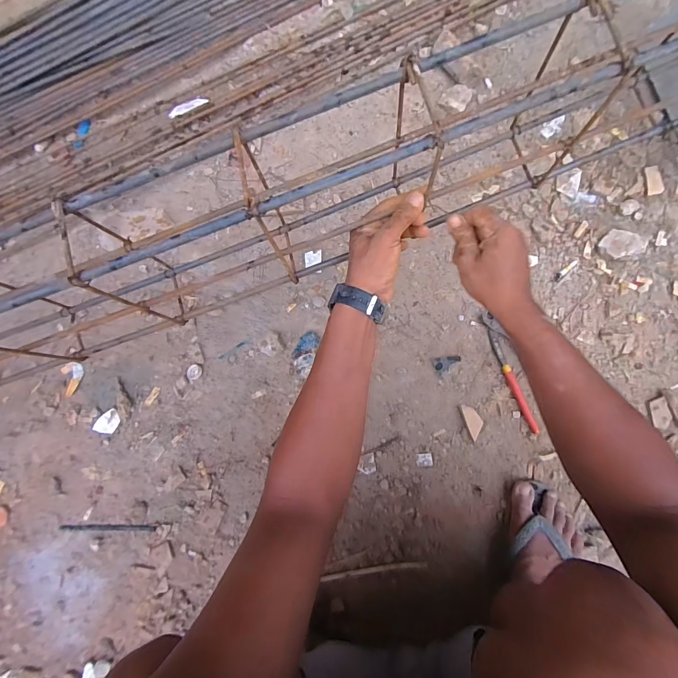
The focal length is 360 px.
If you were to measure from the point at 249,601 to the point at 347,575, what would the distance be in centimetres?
39.3

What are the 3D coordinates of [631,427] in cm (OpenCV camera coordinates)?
(26.6, 8.1, 32.5)

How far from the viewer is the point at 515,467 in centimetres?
60.2

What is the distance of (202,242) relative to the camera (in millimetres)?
737

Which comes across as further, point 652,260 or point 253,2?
point 253,2

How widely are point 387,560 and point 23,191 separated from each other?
106.2cm

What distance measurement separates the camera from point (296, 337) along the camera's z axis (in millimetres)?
698

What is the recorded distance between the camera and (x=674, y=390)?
1.953ft

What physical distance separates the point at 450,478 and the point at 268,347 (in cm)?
40.2

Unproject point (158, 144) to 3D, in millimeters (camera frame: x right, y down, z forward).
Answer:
(-399, -429, 788)

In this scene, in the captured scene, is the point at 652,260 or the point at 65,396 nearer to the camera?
the point at 652,260

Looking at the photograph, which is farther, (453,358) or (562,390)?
(453,358)

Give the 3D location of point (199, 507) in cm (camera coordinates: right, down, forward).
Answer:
(-25.7, 31.1, 65.8)

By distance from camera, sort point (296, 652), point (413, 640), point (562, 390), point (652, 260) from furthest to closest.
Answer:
1. point (652, 260)
2. point (413, 640)
3. point (562, 390)
4. point (296, 652)

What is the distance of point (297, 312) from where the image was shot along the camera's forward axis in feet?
2.32

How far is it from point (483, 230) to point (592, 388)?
197 mm

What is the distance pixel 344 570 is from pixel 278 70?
99.6cm

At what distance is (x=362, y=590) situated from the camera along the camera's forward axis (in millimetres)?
608

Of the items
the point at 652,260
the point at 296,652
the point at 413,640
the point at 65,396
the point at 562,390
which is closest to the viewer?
the point at 296,652

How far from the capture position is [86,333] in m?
0.72

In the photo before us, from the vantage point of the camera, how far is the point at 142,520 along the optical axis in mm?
660

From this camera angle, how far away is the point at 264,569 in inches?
12.01

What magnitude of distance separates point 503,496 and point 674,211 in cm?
58.8
